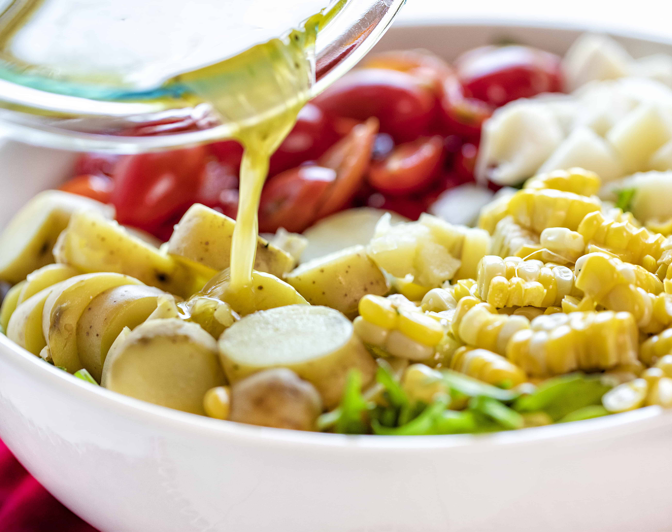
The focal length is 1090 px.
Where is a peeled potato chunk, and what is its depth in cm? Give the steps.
Pixel: (297, 348)
Opposite edges: (220, 338), (372, 358)
Apparent size = √((372 − 220)² + (358 − 338)²) = 153 px
True size ≈ 3.1 cm
Depth = focal length × true size / apparent size = 1090 × 3.1 / 153 = 22.1 cm
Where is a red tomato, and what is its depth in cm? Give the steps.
Pixel: (382, 101)
Opposite edges: (326, 90), (433, 111)
Apparent size = √((433 − 326)² + (111 − 90)²) = 109 px
True size ≈ 3.8 cm
Depth = focal length × true size / apparent size = 1090 × 3.8 / 109 = 38.0 cm
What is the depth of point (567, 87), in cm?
40.6
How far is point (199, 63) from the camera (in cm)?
24.7
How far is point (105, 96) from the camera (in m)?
0.25
